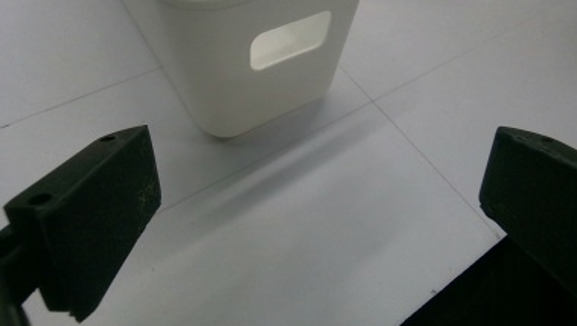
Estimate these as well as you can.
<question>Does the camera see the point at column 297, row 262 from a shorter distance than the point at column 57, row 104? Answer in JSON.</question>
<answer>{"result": true}</answer>
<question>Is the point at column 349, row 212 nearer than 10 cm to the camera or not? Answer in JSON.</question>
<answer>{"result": false}</answer>
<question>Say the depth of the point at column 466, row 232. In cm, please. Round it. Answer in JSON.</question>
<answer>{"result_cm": 17}</answer>
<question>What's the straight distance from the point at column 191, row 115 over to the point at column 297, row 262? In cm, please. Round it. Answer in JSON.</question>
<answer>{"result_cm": 10}</answer>
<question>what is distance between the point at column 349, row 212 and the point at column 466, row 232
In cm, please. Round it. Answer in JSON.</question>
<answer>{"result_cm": 6}</answer>
